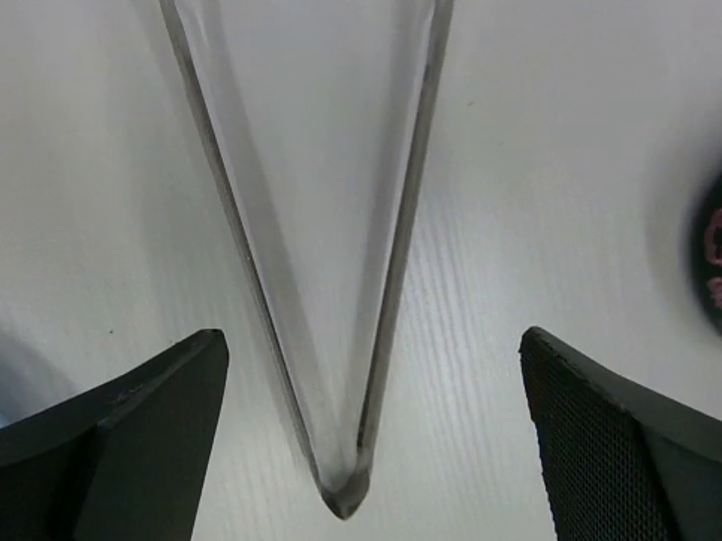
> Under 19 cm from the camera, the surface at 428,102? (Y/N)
N
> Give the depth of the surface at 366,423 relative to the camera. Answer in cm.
27.5 cm
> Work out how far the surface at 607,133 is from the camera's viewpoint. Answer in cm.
29.0 cm
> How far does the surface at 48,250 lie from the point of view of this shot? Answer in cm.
24.4 cm
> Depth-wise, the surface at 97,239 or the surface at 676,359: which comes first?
the surface at 97,239
